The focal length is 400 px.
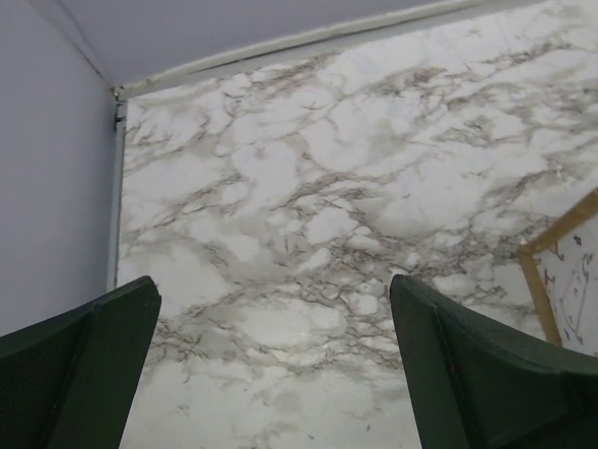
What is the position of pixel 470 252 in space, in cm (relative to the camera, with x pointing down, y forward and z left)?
(2.9, 41.2, -17.7)

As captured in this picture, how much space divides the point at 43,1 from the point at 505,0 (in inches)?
22.75

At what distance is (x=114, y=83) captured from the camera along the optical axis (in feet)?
1.993

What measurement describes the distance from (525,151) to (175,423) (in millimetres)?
475

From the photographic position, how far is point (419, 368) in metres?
0.116

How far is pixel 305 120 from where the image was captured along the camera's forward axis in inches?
20.05

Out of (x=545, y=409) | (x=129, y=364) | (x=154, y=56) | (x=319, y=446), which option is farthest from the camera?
(x=154, y=56)

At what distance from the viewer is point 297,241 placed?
0.452 m

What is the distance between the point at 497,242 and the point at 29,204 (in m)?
0.494

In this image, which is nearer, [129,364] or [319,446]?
[129,364]

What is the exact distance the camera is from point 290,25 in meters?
0.556

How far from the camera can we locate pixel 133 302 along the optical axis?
124 mm

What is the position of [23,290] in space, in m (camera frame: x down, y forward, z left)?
(0.066, 0.391, 0.277)

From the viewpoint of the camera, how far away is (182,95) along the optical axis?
565mm

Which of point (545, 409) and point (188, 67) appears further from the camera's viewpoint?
point (188, 67)

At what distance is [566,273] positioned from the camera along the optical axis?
323 mm

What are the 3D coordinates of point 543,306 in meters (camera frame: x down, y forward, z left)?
(0.077, 0.374, -0.231)

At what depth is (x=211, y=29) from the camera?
548 mm

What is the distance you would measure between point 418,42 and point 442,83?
0.240 feet

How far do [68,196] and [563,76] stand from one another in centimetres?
60.4

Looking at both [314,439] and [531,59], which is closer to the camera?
[314,439]

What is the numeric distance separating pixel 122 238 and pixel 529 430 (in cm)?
50.8

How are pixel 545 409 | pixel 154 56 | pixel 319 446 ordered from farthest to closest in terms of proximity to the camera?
pixel 154 56 > pixel 319 446 > pixel 545 409
